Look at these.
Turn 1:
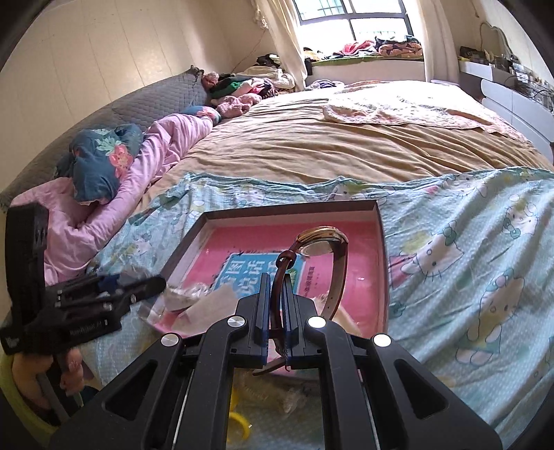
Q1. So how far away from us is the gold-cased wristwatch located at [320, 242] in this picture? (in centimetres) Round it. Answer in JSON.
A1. {"answer_cm": 13}

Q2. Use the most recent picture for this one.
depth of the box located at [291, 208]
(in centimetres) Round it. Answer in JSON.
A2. {"answer_cm": 32}

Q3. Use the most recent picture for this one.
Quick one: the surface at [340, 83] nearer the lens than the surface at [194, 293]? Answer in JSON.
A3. {"answer": false}

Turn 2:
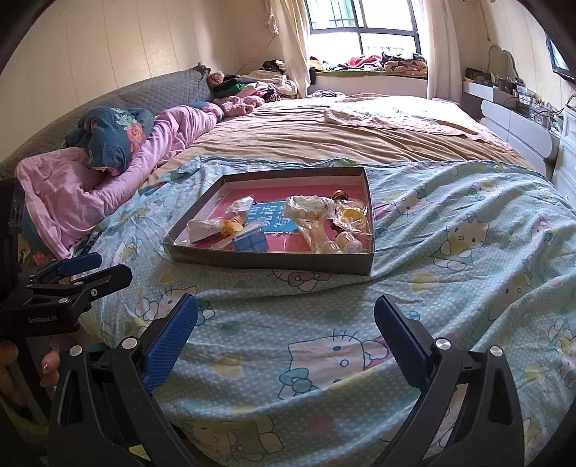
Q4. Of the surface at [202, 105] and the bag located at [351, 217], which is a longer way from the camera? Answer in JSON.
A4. {"answer": "surface at [202, 105]"}

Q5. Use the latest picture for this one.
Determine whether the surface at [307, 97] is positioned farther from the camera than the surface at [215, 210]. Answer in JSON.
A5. {"answer": true}

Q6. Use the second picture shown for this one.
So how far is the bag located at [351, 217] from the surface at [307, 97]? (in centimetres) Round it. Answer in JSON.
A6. {"answer_cm": 246}

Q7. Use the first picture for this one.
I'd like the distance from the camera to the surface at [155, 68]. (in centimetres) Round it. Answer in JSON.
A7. {"answer_cm": 138}

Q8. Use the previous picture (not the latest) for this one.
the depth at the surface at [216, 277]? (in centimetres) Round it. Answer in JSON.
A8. {"answer_cm": 30}

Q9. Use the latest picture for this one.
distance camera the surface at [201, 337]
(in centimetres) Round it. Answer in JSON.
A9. {"answer_cm": 22}

